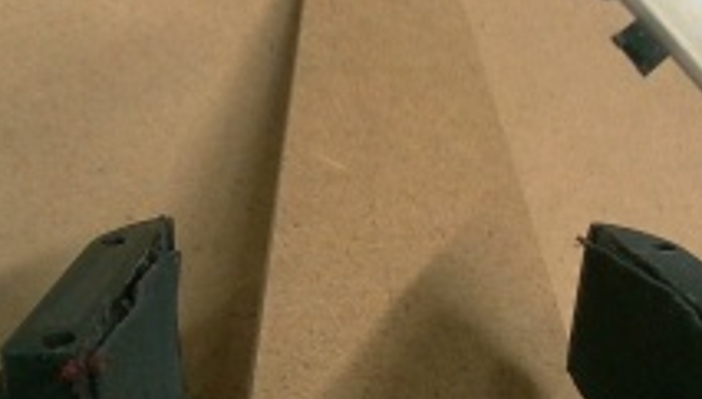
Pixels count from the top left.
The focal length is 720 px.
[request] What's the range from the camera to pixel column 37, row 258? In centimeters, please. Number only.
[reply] 11.8
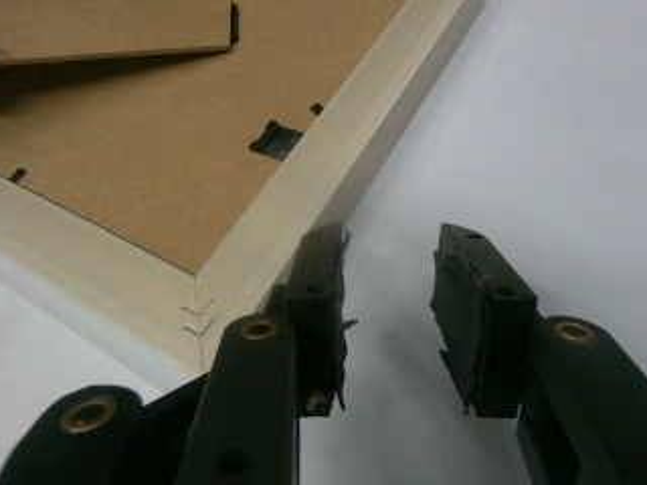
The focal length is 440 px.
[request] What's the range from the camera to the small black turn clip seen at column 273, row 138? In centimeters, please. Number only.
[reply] 15.9
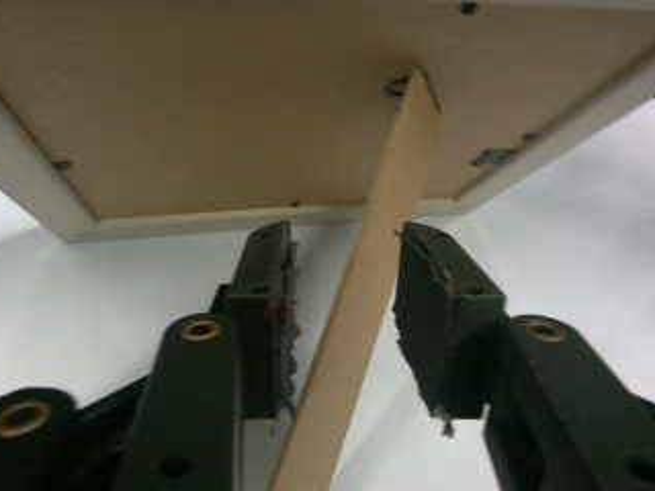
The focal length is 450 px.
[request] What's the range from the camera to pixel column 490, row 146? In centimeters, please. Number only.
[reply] 21.2
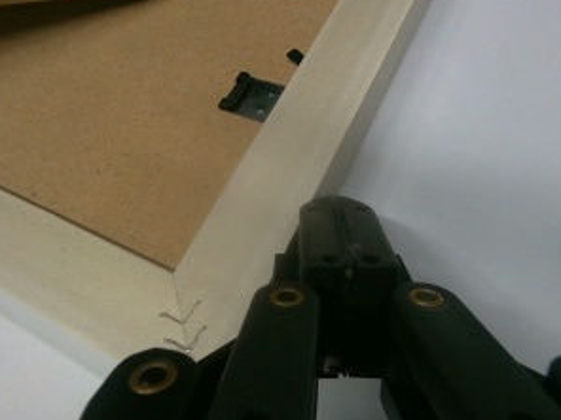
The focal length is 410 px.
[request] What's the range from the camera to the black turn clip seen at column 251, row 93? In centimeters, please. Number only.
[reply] 12.7
